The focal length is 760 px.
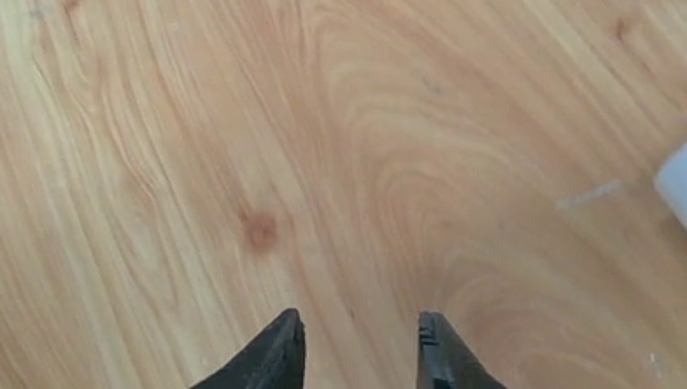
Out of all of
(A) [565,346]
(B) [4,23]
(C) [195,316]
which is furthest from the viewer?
(B) [4,23]

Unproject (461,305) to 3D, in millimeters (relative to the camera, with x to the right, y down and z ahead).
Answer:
(36, 33, 223)

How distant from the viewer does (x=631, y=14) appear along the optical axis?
259mm

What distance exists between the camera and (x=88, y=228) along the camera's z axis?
0.26 meters

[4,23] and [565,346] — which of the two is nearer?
[565,346]

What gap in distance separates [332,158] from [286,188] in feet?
0.06

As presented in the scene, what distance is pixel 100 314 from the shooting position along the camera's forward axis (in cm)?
24.3

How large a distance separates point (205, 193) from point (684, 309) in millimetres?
155

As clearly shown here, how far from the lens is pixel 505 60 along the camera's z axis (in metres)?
0.26

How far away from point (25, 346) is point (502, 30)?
19.0 centimetres

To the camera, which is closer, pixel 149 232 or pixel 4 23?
pixel 149 232

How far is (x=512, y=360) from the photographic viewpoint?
0.700ft

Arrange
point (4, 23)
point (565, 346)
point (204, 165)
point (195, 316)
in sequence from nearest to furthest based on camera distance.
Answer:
point (565, 346), point (195, 316), point (204, 165), point (4, 23)

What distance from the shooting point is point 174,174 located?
26.2 centimetres

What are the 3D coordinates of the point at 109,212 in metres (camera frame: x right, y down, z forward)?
(-0.078, 0.006, 0.259)

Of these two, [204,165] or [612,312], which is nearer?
[612,312]

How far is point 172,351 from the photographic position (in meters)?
0.23

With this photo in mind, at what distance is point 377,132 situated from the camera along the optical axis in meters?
0.26

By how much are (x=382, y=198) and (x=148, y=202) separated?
8.0 cm

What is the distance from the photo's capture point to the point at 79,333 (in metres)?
0.24

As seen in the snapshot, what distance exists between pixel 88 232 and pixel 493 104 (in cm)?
14.2

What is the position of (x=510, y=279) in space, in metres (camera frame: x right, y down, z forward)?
(0.051, 0.026, 0.224)
